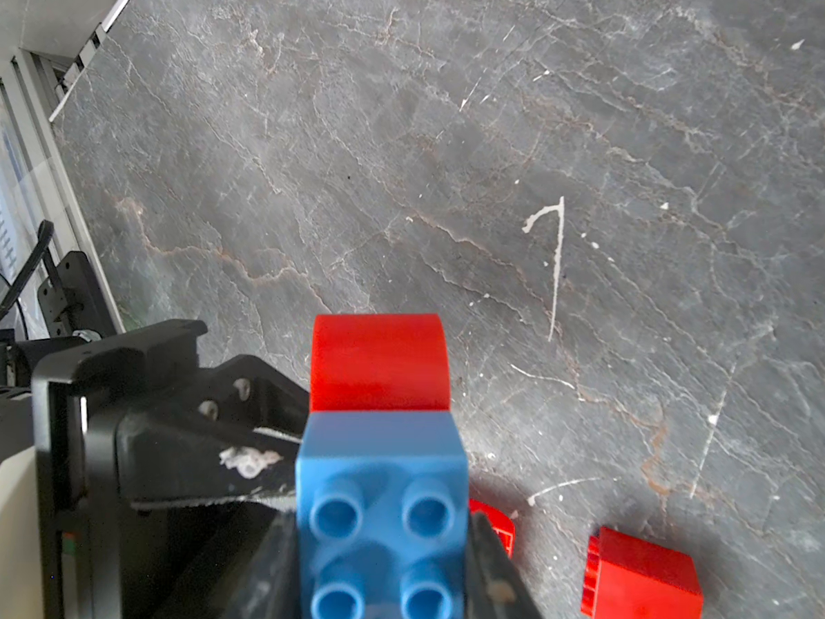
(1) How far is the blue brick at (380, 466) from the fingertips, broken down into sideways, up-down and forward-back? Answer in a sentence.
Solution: The displacement from the fingertips to the blue brick at (380, 466) in the end-effector frame is 0.2 centimetres to the left, 2.2 centimetres up and 0.4 centimetres back.
